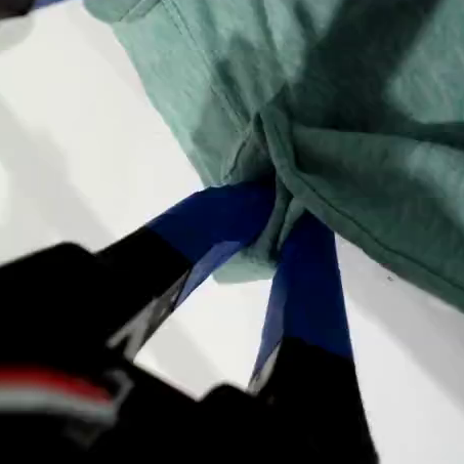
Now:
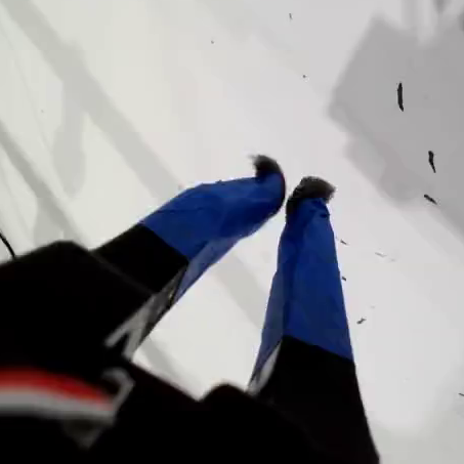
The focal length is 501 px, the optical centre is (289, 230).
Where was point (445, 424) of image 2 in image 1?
out of view
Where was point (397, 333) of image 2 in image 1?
out of view
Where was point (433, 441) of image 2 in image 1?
out of view
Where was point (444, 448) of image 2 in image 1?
out of view
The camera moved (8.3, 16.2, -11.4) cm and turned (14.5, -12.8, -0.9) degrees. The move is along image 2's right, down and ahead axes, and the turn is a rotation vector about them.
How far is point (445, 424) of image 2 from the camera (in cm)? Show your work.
Match in image 1: out of view, so can't triangulate
Depth ~ 26.1 cm
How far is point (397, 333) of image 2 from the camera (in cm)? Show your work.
Match in image 1: out of view, so can't triangulate
Depth ~ 25.7 cm
